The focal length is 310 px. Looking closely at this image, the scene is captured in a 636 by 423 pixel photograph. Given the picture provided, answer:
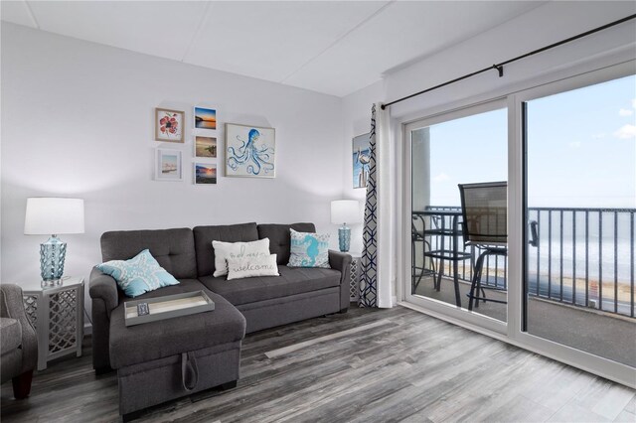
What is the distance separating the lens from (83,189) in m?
2.76

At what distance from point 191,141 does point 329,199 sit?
1.84 metres

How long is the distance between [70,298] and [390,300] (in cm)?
287

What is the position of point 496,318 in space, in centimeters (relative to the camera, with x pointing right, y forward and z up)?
(160, 279, -96)

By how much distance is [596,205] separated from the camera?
221cm

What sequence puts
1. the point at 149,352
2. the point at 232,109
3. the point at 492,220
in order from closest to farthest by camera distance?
the point at 149,352
the point at 492,220
the point at 232,109

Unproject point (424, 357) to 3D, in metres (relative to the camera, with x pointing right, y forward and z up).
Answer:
(0.79, 2.29, -1.08)

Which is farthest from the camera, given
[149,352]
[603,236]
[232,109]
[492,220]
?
[232,109]

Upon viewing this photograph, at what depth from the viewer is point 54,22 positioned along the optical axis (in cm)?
248

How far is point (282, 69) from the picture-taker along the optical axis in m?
3.36

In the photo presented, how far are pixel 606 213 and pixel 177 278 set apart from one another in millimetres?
3412

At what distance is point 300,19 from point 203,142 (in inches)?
61.8

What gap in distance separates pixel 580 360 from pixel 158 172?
3.79 m

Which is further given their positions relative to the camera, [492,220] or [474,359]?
[492,220]

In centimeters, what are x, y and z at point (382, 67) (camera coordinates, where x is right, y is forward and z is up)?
(68, 331, 154)

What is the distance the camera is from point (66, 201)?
2332 millimetres

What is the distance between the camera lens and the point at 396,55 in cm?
304

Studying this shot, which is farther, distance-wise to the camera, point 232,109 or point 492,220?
point 232,109

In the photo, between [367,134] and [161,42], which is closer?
[161,42]

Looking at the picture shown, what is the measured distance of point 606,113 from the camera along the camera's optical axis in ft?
7.04

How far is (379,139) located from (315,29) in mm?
1314

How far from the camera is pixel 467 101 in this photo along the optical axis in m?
2.83

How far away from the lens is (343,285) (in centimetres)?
316
